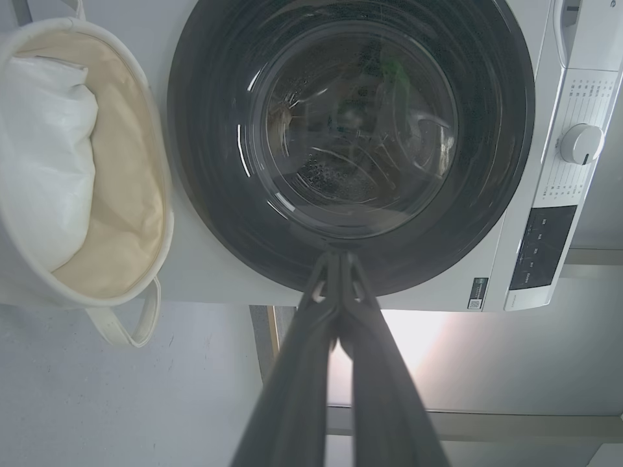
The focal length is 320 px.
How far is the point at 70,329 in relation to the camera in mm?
598

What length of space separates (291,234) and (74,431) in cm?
54.3

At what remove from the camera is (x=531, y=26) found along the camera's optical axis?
1.090 ft

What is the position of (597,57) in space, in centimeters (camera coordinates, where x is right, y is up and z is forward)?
(33.1, 20.6, 32.3)

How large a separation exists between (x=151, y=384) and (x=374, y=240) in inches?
27.20

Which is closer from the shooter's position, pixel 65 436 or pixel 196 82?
pixel 196 82

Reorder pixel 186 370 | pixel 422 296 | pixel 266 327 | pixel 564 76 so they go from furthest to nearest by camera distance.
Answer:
pixel 266 327 → pixel 186 370 → pixel 422 296 → pixel 564 76

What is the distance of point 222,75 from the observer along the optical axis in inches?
16.60

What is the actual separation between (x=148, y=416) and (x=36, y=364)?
378 millimetres

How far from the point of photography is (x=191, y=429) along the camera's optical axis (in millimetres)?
1021

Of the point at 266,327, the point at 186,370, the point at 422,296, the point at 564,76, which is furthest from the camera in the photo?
the point at 266,327

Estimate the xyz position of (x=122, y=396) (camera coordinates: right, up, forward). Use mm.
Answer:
(-407, -353, 733)

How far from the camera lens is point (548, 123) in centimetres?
37.1

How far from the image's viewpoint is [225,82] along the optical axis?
42.6cm

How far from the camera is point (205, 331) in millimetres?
1082

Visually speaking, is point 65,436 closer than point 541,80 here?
No

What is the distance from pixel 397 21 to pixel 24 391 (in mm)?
758

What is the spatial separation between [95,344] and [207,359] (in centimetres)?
50.7

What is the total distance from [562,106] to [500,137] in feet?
0.279

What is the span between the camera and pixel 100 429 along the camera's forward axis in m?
0.669

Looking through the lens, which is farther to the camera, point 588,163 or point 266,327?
point 266,327

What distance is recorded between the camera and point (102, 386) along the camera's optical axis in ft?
2.214

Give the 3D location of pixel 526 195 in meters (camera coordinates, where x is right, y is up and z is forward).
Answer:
(0.300, 0.053, 0.417)
